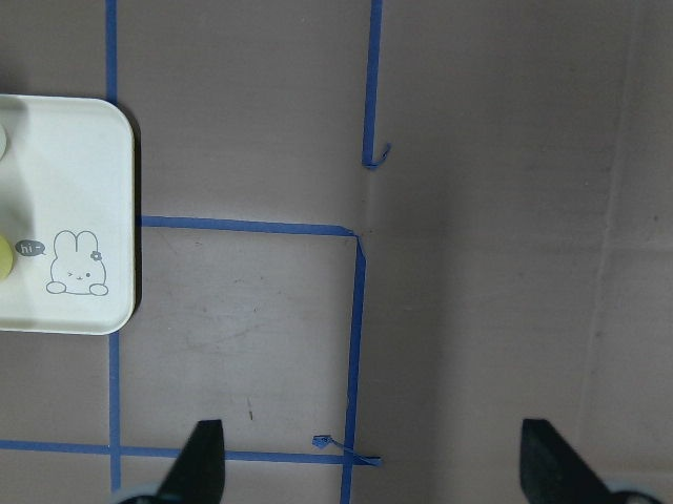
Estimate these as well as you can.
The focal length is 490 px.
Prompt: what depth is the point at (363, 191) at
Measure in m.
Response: Approx. 0.468 m.

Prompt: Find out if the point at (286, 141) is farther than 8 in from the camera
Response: Yes.

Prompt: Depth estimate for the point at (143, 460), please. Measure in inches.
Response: Approx. 19.9 in.

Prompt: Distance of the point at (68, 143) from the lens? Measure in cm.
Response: Approx. 45.4 cm.

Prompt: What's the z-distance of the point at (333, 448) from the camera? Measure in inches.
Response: Approx. 19.9 in.

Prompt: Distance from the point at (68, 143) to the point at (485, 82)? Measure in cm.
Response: Approx. 39.3 cm.

